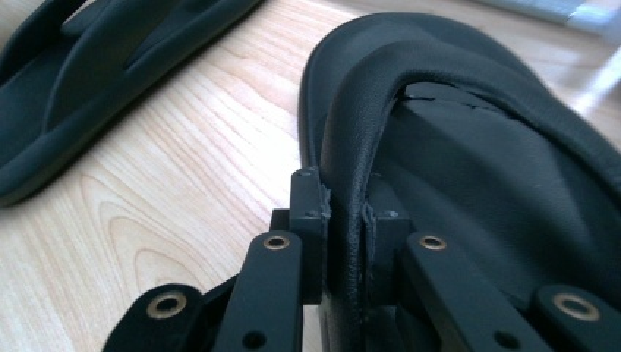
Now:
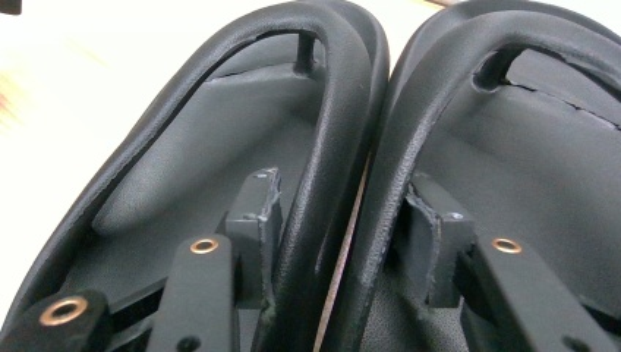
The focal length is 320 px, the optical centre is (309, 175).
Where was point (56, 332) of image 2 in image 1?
on the gripper
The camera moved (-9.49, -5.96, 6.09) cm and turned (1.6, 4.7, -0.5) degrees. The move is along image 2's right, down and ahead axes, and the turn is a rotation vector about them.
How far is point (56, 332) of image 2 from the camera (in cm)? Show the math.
In image 1: it moves with the camera, so can't triangulate
Depth by eye ≈ 5.0 cm
